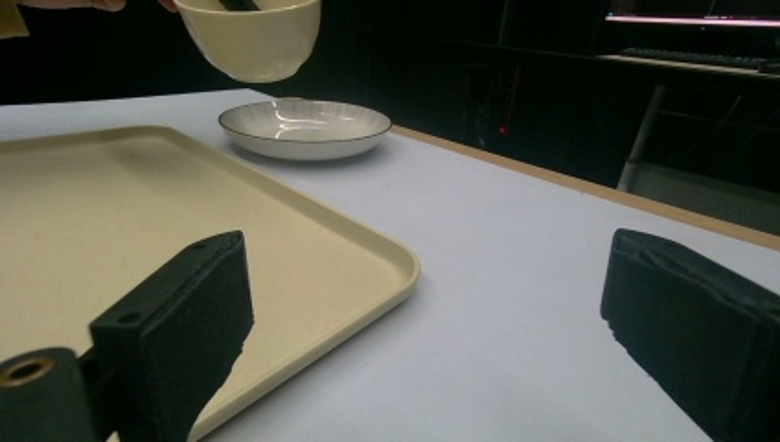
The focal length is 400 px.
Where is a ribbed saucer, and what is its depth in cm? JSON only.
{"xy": [304, 127], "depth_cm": 47.4}
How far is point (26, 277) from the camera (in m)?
0.204
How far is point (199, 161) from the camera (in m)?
0.362
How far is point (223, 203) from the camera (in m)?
0.292
